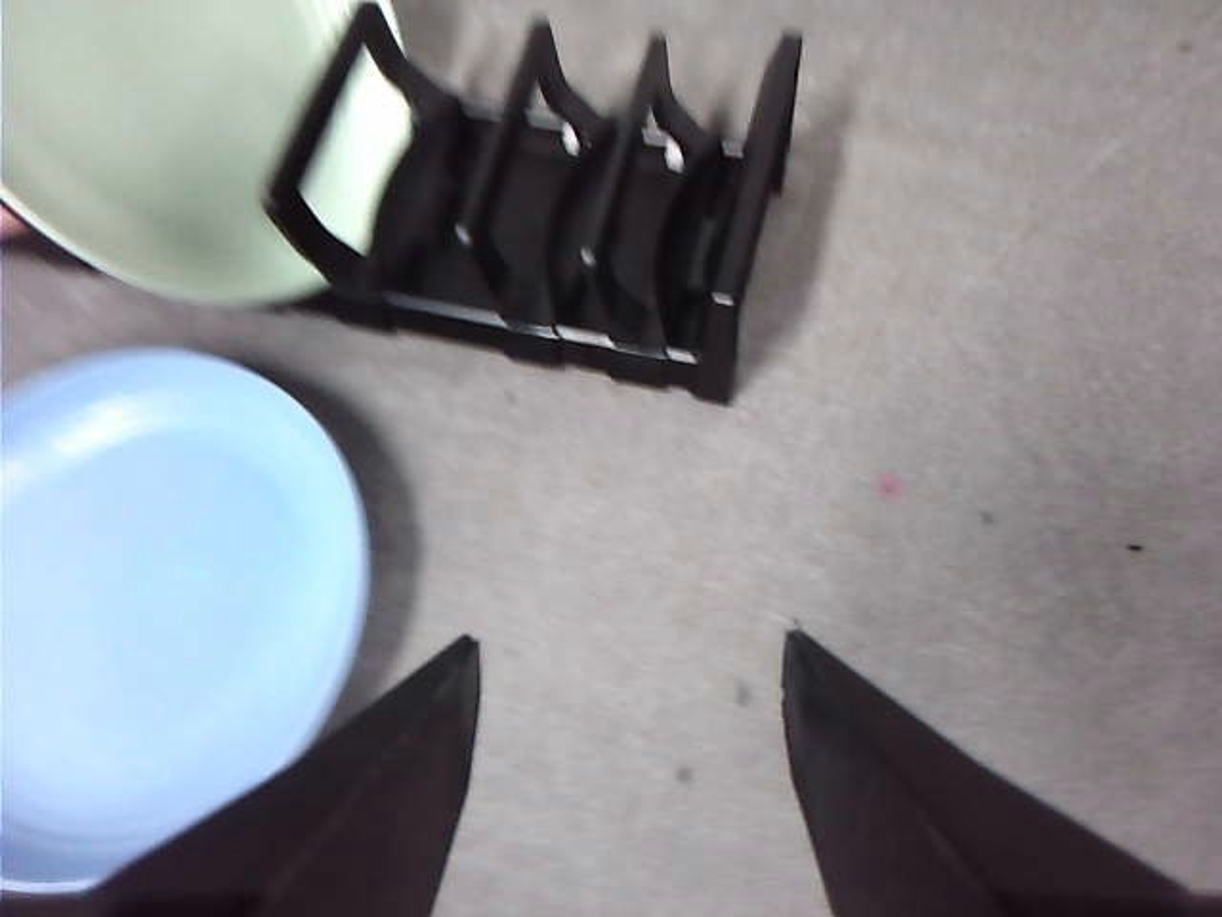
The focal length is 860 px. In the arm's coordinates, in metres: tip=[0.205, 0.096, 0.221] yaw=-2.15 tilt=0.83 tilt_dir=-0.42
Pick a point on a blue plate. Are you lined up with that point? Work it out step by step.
Blue plate: pixel (163, 595)
Where the gripper would land if lowered straight down: (715, 783)
Offset right in the picture ≈ -0.209 m
Offset up in the picture ≈ 0.066 m
Picture right, in the arm's axes = (cos(yaw), sin(yaw)) = (cos(-2.15), sin(-2.15)) = (-0.547, -0.837)
Picture up, in the arm's axes = (-sin(yaw), cos(yaw)) = (0.837, -0.547)
Move = offset right * picture right + offset up * picture up = -0.209 * (-0.547, -0.837) + 0.066 * (0.837, -0.547) = (0.170, 0.139) m
New position = tip + move = (0.205, 0.096) + (0.170, 0.139) = (0.375, 0.235) m
Distance to move = sqrt(0.170^2 + 0.139^2) = 0.220 m
Lined up (within 0.02 m)? 0.220 >= 0.02, so no
